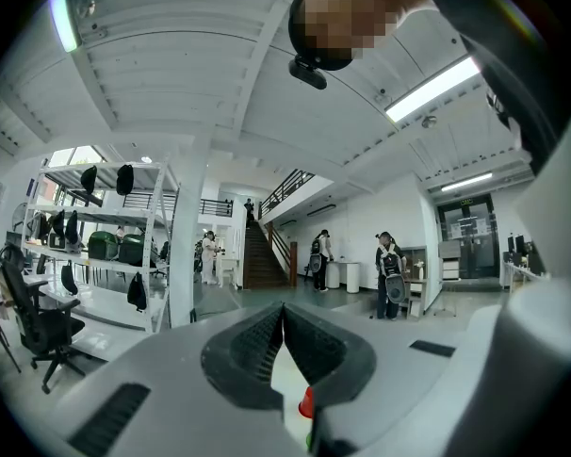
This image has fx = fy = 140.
Q1. Pick the farther one: the surface at (379, 134) or the surface at (149, 248).
[A] the surface at (379, 134)
[B] the surface at (149, 248)
A1. A

Q2. What's the distance from my viewpoint to the surface at (286, 121)?
[A] 9.2 feet
[B] 5.4 feet
[C] 3.2 feet
A2. B

Q3. Quick one: depth of the surface at (384, 230)?
[A] 2.9 feet
[B] 1.6 feet
[C] 5.2 feet
[D] 9.4 feet
A3. D

